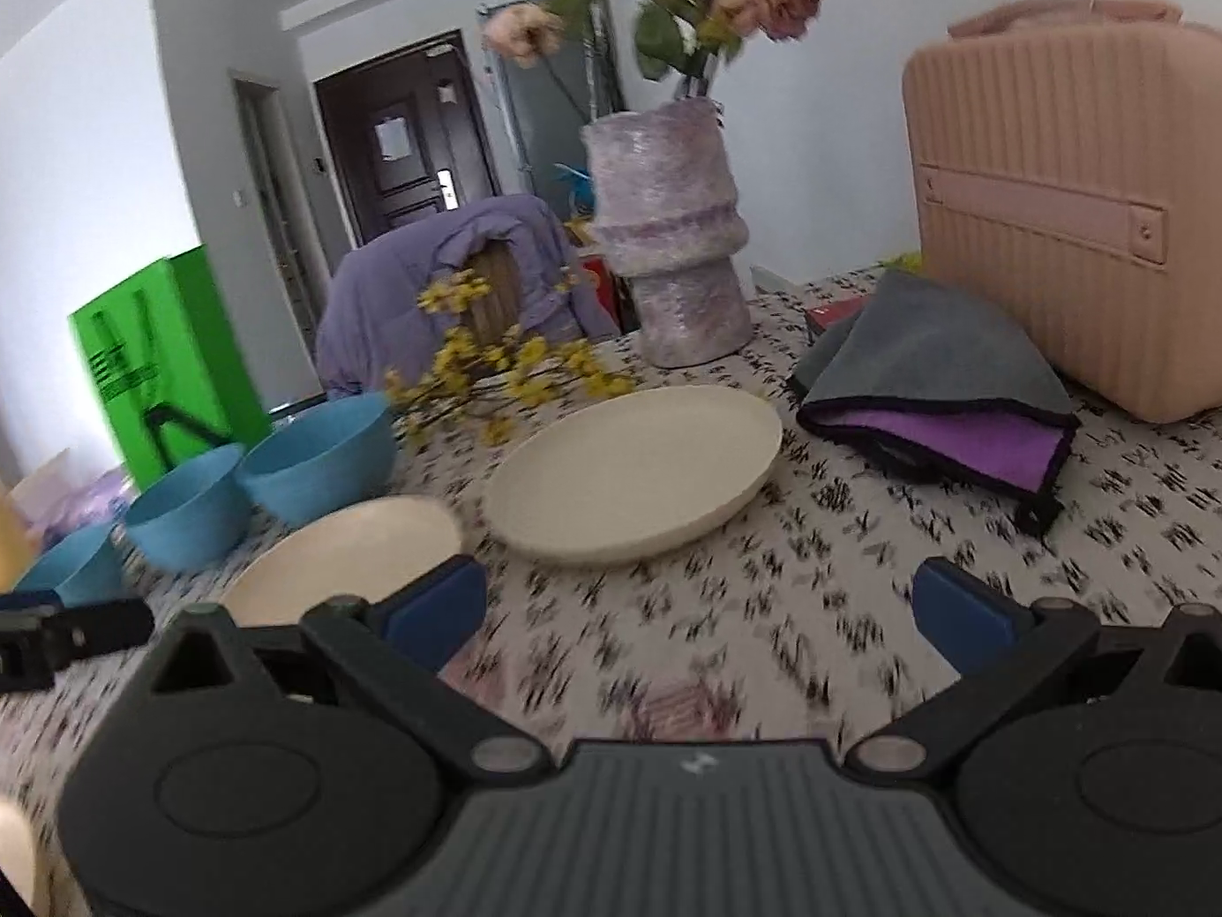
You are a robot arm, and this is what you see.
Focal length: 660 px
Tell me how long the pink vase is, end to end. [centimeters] 23.0 centimetres
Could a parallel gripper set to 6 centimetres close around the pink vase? no
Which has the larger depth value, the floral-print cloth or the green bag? the green bag
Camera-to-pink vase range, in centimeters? 54.6 centimetres
